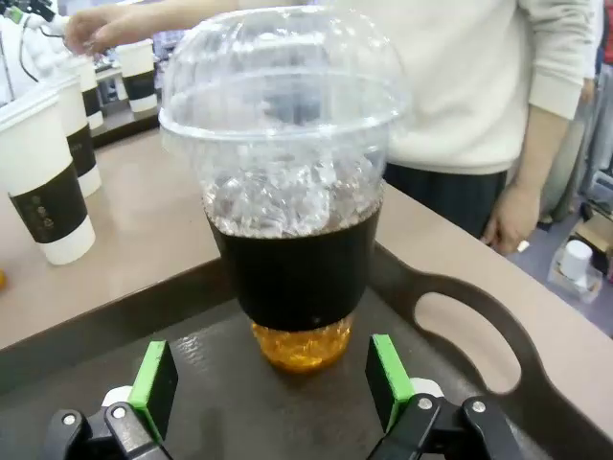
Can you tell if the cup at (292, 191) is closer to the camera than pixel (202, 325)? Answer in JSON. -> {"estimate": true}
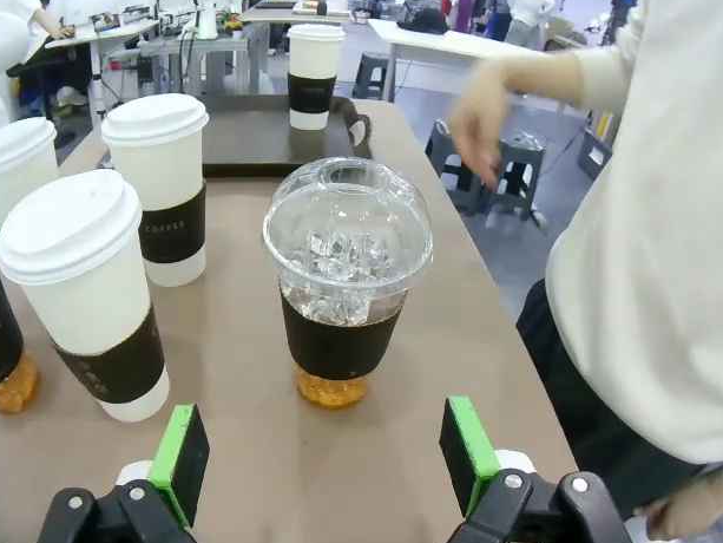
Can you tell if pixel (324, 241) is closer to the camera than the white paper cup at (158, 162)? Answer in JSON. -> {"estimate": true}
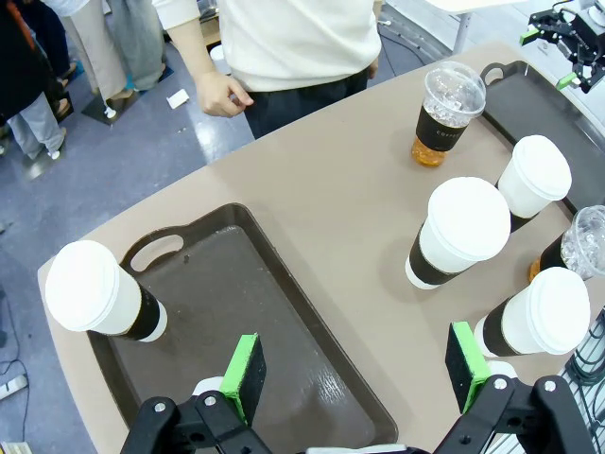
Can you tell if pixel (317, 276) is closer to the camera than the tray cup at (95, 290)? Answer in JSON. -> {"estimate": false}
